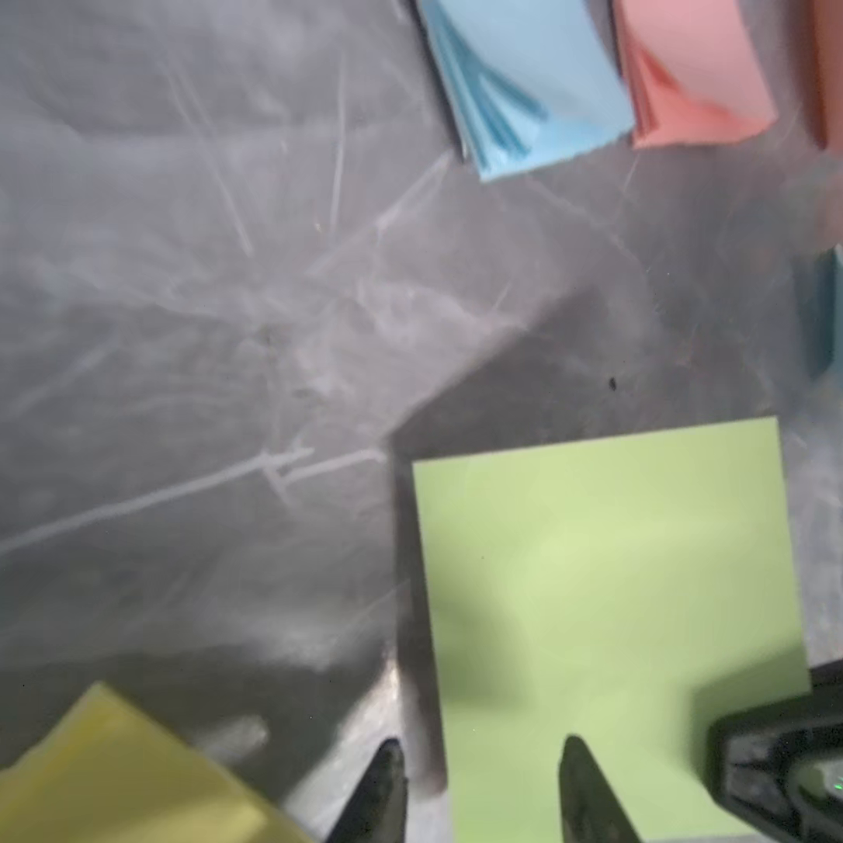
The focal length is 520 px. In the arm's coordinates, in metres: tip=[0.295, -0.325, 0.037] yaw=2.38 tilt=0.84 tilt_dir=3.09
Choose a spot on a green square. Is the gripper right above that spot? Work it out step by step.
Green square: pixel (616, 606)
Going straight down, the gripper lands at: (481, 757)
Gap right in the picture ≈ 0.018 m
Gap up in the picture ≈ 0.027 m
Picture right, in the arm's axes = (cos(yaw), sin(yaw)) = (cos(2.38), sin(2.38)) = (-0.724, 0.690)
Picture up, in the arm's axes = (-sin(yaw), cos(yaw)) = (-0.690, -0.724)
Move = gap right * picture right + gap up * picture up = 0.018 * (-0.724, 0.690) + 0.027 * (-0.690, -0.724) = (-0.032, -0.007) m
New position = tip + move = (0.295, -0.325) + (-0.032, -0.007) = (0.263, -0.332) m
Distance to move = sqrt((-0.032)^2 + (-0.007)^2) = 0.033 m
Lined up (within 0.02 m)? 0.033 >= 0.02, so no
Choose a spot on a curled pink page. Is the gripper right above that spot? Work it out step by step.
Curled pink page: pixel (704, 102)
Going straight down, the gripper lands at: (481, 757)
Gap right in the picture ≈ 0.092 m
Gap up in the picture ≈ 0.162 m
Picture right, in the arm's axes = (cos(yaw), sin(yaw)) = (cos(2.38), sin(2.38)) = (-0.724, 0.690)
Picture up, in the arm's axes = (-sin(yaw), cos(yaw)) = (-0.690, -0.724)
Move = gap right * picture right + gap up * picture up = 0.092 * (-0.724, 0.690) + 0.162 * (-0.690, -0.724) = (-0.178, -0.054) m
New position = tip + move = (0.295, -0.325) + (-0.178, -0.054) = (0.117, -0.379) m
Distance to move = sqrt((-0.178)^2 + (-0.054)^2) = 0.186 m
Lined up (within 0.02 m)? 0.186 >= 0.02, so no
